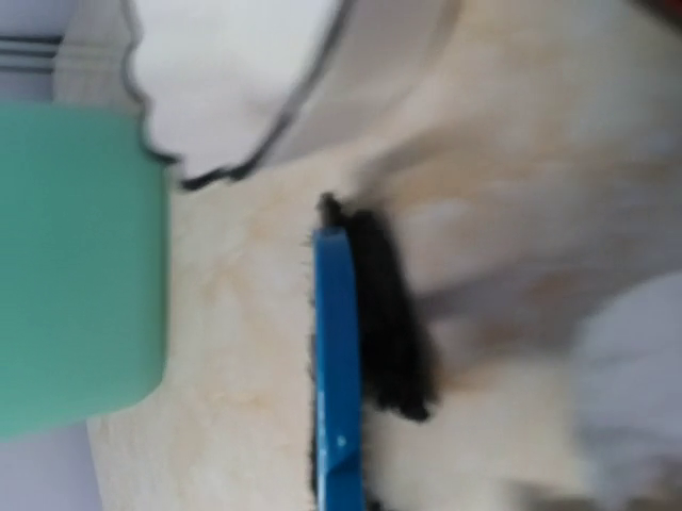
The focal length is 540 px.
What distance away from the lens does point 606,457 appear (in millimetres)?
105

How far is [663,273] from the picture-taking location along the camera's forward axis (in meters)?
0.09

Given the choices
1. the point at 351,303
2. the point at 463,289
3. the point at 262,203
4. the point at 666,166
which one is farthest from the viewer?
the point at 262,203

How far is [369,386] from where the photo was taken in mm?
164

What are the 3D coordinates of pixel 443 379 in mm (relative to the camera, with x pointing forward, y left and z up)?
(141, -29, -33)

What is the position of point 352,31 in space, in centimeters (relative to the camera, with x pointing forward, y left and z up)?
(10.1, -0.3, 4.3)

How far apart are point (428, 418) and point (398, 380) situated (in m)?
0.01

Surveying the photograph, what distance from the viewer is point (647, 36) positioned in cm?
9.3

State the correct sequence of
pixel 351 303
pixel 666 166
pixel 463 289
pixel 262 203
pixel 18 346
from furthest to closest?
pixel 18 346 → pixel 262 203 → pixel 463 289 → pixel 351 303 → pixel 666 166

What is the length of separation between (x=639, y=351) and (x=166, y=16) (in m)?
0.19

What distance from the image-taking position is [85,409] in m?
0.29

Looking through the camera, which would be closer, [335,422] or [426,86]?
[335,422]

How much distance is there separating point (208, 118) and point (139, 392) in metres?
0.20

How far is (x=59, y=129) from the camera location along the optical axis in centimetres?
25.1

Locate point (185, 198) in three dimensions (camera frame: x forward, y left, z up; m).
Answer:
(0.268, 0.076, 0.029)

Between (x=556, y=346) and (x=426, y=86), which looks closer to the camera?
(x=556, y=346)

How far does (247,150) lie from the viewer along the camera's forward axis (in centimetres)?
15.5

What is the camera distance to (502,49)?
12.0 centimetres

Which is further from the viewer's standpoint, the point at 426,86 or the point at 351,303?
the point at 426,86

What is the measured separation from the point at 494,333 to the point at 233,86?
0.418 feet

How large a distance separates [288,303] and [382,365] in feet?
0.19

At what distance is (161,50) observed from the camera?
19.3 centimetres

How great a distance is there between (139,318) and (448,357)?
0.20m
